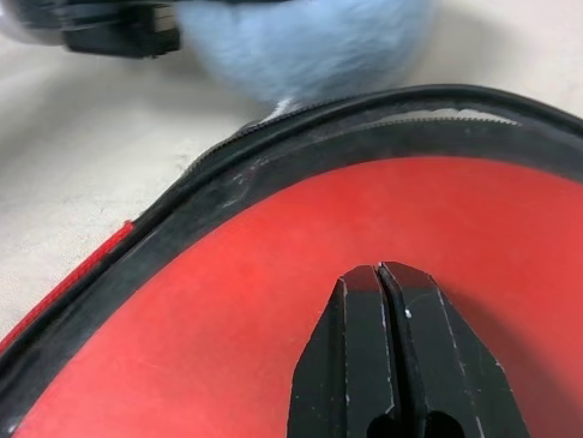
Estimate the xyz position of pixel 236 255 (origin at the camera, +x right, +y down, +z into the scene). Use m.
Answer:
(-0.013, 0.009, 0.117)

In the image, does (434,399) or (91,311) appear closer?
(434,399)

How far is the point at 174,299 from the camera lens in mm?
113

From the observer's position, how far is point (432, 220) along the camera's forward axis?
11.2 cm

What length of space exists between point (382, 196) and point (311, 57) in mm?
47

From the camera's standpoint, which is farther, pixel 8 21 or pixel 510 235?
pixel 8 21

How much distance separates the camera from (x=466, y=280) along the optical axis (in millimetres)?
103

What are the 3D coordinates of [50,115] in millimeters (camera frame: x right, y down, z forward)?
(-105, -45, 212)

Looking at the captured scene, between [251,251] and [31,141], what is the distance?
14.0 cm

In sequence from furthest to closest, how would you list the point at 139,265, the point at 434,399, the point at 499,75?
1. the point at 499,75
2. the point at 139,265
3. the point at 434,399

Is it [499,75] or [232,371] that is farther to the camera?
[499,75]

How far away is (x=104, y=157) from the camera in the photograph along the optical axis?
188mm

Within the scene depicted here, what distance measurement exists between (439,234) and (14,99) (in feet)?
0.683

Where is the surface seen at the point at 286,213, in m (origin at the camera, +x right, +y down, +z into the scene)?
(-0.001, -0.001, 0.121)

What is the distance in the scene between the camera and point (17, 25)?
0.148m

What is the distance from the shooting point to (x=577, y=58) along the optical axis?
0.546 feet

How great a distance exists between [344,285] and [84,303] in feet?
0.227

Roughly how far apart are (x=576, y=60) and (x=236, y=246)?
0.143 metres

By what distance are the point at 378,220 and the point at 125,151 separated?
0.377 ft

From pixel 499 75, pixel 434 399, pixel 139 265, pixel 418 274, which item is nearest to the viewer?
pixel 434 399

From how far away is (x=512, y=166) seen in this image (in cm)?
11.8

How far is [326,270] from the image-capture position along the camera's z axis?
11.1 cm

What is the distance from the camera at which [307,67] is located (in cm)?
13.3
